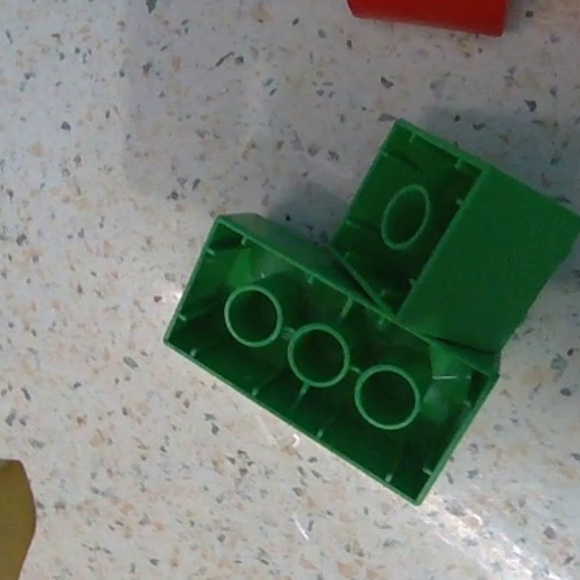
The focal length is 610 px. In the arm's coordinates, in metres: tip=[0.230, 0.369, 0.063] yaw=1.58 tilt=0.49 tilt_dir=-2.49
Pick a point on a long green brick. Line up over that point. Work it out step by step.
Long green brick: at (327, 361)
Going straight down, the gripper lands at: (368, 428)
Offset right in the image ~ -0.010 m
Offset up in the image ~ 0.011 m
Image right, in the arm's axes = (cos(yaw), sin(yaw)) = (cos(1.58), sin(1.58)) = (-0.009, 1.000)
Image up, in the arm's axes = (-sin(yaw), cos(yaw)) = (-1.000, -0.009)
Move = offset right * image right + offset up * image up = -0.010 * (-0.009, 1.000) + 0.011 * (-1.000, -0.009) = (-0.011, -0.010) m
Target = tip + move = (0.230, 0.369) + (-0.011, -0.010) = (0.219, 0.359) m
Length of the move = sqrt((-0.011)**2 + (-0.010)**2) = 0.015 m
Lined up already (within 0.02 m)? 0.015 < 0.02, so yes
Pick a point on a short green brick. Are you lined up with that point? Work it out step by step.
Short green brick: at (476, 252)
Going straight down, the gripper lands at: (368, 428)
Offset right in the image ~ 0.020 m
Offset up in the image ~ 0.035 m
Image right, in the arm's axes = (cos(yaw), sin(yaw)) = (cos(1.58), sin(1.58)) = (-0.009, 1.000)
Image up, in the arm's axes = (-sin(yaw), cos(yaw)) = (-1.000, -0.009)
Move = offset right * image right + offset up * image up = 0.020 * (-0.009, 1.000) + 0.035 * (-1.000, -0.009) = (-0.035, 0.020) m
Target = tip + move = (0.230, 0.369) + (-0.035, 0.020) = (0.195, 0.389) m
Length of the move = sqrt((-0.035)**2 + 0.020**2) = 0.040 m
Lined up (within 0.02 m)? 0.040 >= 0.02, so no
